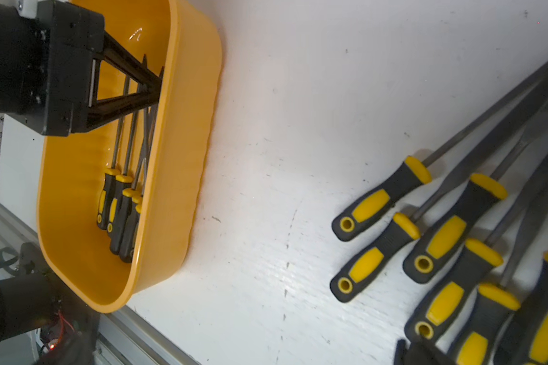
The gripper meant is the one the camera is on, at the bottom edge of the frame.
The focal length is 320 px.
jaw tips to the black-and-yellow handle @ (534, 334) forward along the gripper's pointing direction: 3.5 cm
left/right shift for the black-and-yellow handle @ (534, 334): 13.1 cm right
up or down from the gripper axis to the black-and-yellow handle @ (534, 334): down
